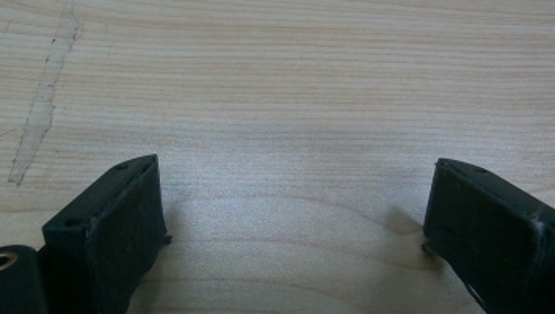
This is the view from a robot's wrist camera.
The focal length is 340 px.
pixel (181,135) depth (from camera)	117 millimeters
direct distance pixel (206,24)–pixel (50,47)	64 millimeters
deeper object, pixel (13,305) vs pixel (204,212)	pixel (204,212)
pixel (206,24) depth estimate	143 millimeters
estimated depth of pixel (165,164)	112 millimeters
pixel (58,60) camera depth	132 millimeters
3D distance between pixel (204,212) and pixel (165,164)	23 millimeters
